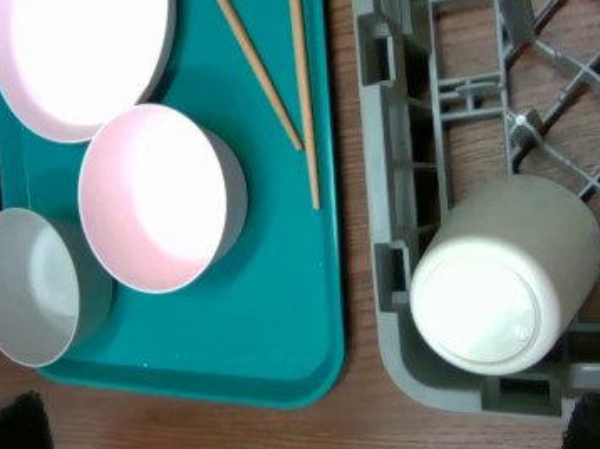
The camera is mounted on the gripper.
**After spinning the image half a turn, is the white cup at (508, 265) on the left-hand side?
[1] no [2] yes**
2

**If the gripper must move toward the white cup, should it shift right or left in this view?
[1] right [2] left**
1

